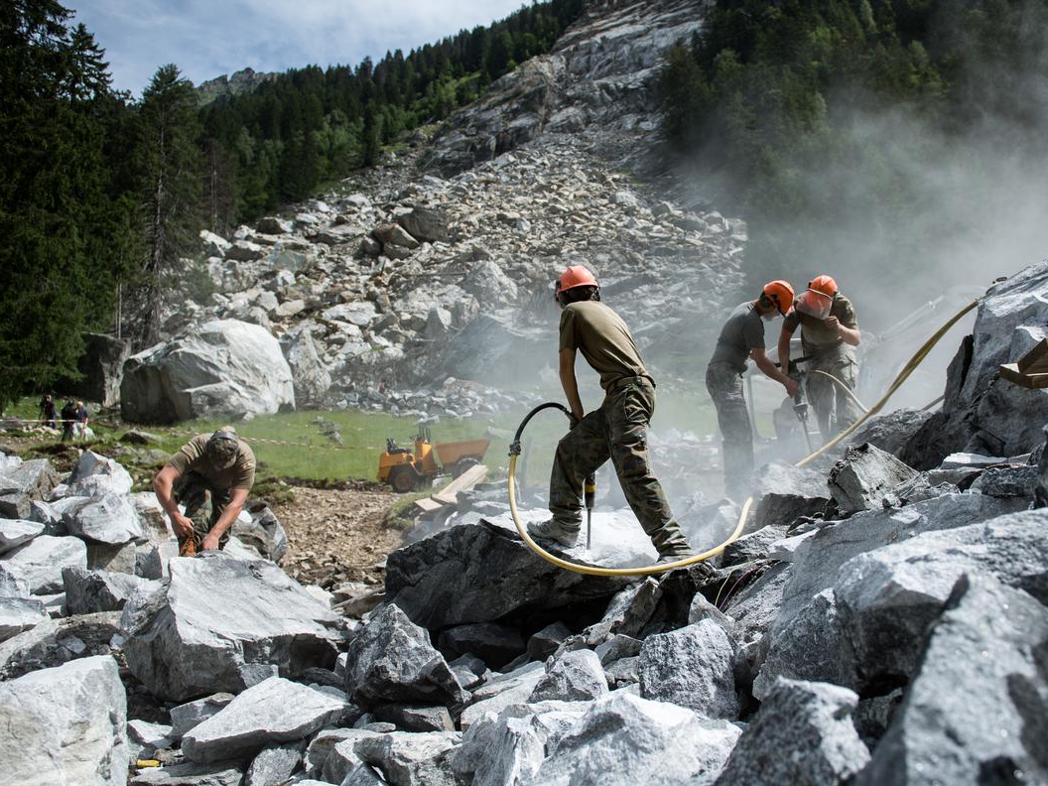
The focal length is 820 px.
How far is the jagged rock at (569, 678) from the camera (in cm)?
309.6
